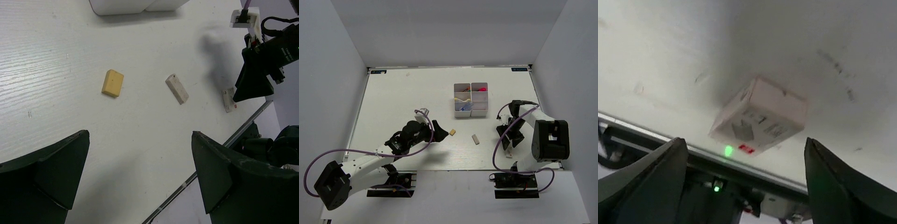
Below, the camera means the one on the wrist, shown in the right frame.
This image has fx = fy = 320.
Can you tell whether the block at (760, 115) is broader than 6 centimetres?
No.
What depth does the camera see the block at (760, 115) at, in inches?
Looks like 5.8 inches.
